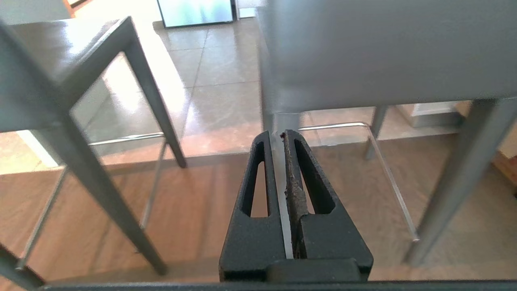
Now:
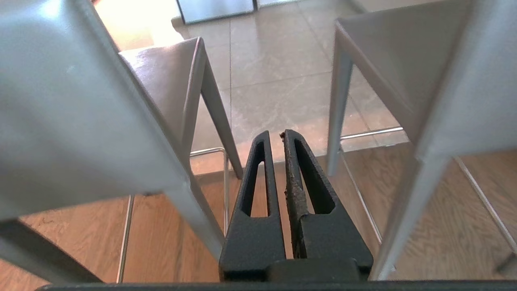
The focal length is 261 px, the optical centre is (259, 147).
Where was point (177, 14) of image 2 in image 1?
[159, 19]
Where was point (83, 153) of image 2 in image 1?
out of view
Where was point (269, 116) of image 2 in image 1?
[224, 113]
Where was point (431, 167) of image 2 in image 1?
[283, 122]
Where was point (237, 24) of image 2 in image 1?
[215, 31]
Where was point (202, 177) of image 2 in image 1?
[146, 164]
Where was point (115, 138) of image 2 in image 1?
out of view
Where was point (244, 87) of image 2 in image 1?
[207, 86]
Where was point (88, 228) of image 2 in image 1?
[19, 205]
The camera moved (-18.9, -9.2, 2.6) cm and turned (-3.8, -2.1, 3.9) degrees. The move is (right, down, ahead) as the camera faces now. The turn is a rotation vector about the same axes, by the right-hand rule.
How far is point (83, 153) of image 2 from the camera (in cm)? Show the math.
In image 1: out of view, so can't triangulate
Estimated depth: about 28.5 cm
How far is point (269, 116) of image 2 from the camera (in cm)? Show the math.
In image 1: (224, 113)
Lens distortion: small
Corrected for the turn = (224, 113) rotated by (3.8, 2.1, -3.9) degrees = (231, 98)
Shift in x = 231 - 269 = -38 px
Pixels from centre = 231 - 259 = -28 px
Depth = (focal length * move right - pixels from centre * move ahead) / shift = (261 * (-18.9) - (-28) * 2.6) / (-38) = (-4932.9 - (-72.8)) / (-38) = -4860.1 / (-38) = 127.9 cm
